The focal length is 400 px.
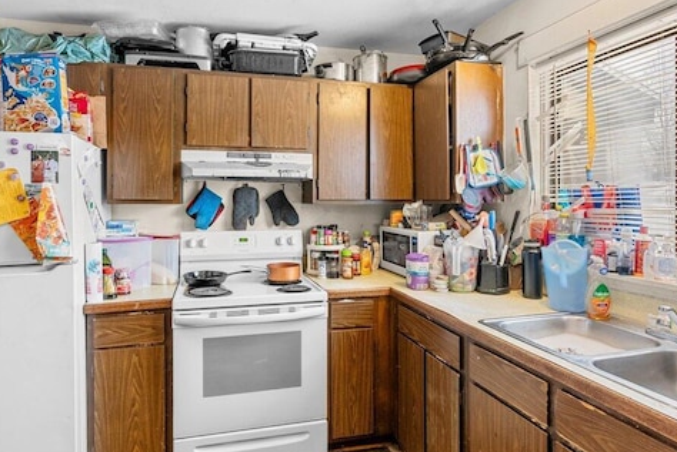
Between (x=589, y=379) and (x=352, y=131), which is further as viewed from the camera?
(x=352, y=131)

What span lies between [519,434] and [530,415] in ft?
0.30

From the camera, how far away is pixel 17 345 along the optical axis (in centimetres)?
156

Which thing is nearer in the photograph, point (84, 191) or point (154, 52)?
point (84, 191)

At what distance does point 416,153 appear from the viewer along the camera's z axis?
266 centimetres

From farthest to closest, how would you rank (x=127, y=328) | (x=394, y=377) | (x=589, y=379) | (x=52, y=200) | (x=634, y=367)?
(x=394, y=377), (x=127, y=328), (x=52, y=200), (x=634, y=367), (x=589, y=379)

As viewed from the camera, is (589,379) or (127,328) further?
(127,328)

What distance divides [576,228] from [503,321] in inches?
27.3

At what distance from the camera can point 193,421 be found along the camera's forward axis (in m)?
1.91

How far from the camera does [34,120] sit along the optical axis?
5.31 ft

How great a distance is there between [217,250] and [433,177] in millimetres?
1393

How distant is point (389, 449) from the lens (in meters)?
2.28

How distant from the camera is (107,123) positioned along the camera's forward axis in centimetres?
213

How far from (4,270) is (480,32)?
281 centimetres

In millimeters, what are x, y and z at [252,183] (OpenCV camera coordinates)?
(-587, -290, 2654)

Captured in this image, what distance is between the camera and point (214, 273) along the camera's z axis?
2290mm

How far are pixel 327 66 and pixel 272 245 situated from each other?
1218 millimetres

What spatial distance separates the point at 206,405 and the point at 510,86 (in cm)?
233

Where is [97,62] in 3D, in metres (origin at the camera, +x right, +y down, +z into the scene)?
(-1.34, -0.91, 2.11)

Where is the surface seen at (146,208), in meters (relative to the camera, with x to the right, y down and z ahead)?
(-1.22, -0.11, 2.47)

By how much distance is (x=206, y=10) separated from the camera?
218 cm

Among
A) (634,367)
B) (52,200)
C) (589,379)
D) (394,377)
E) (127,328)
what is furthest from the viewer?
(394,377)

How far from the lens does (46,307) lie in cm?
158
